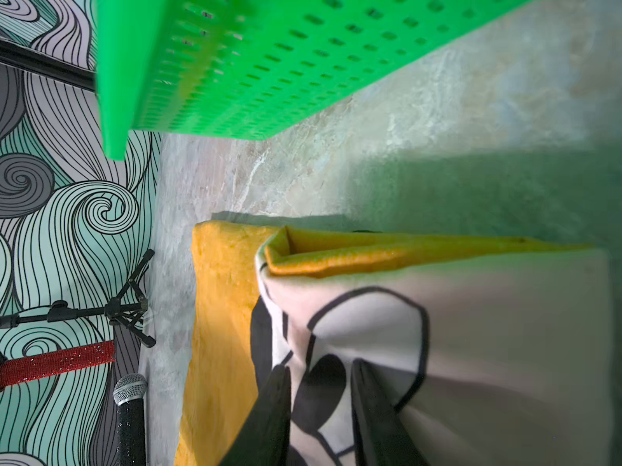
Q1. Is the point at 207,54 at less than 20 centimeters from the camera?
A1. Yes.

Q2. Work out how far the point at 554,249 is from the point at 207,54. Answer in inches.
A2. 4.6 inches.

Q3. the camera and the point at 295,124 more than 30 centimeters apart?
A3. No.

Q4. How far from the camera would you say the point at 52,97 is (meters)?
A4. 0.546 meters.

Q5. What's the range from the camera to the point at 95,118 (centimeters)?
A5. 58.8 centimeters.

